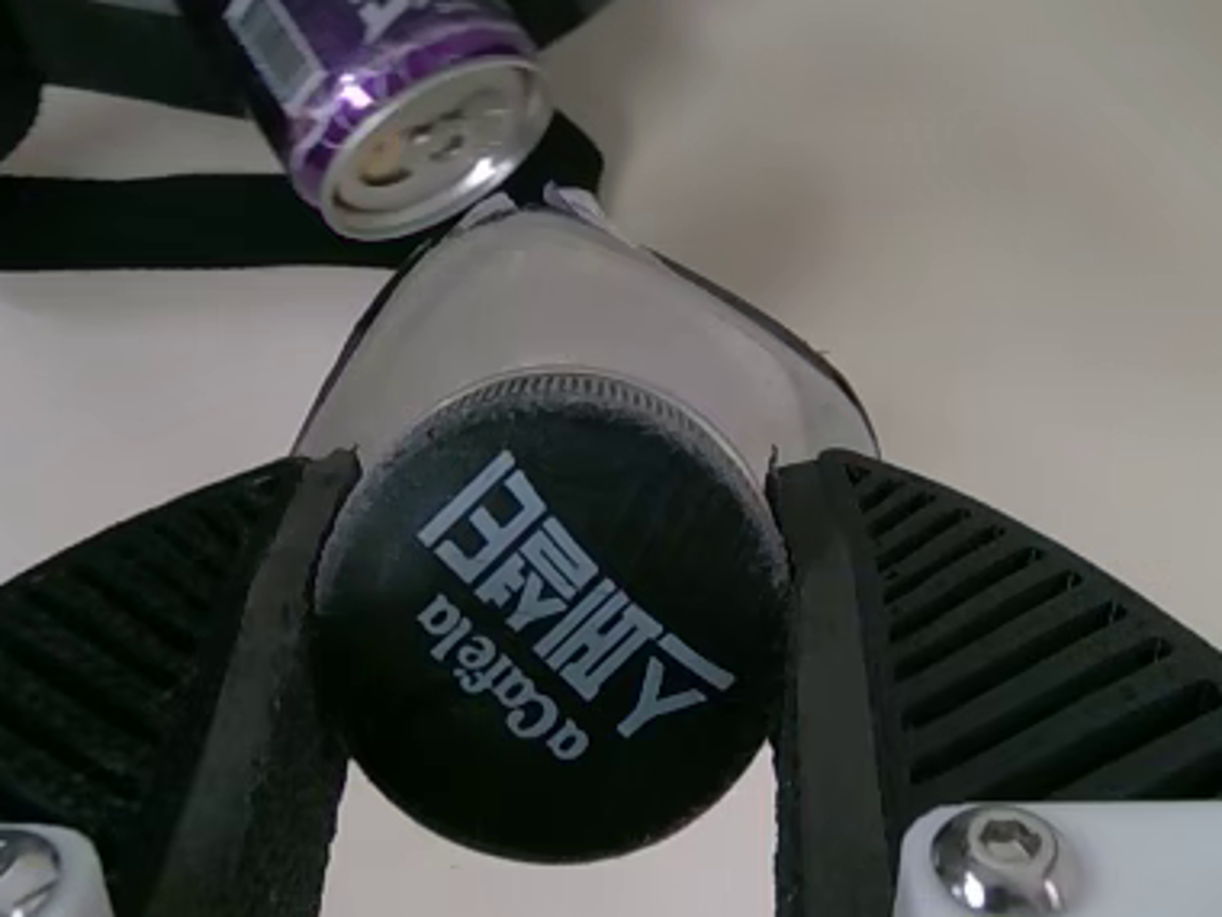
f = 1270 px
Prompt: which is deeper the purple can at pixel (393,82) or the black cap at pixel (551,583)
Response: the purple can

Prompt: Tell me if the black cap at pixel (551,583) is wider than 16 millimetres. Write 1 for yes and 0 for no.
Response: 1

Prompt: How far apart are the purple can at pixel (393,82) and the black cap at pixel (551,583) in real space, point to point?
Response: about 17.6 centimetres

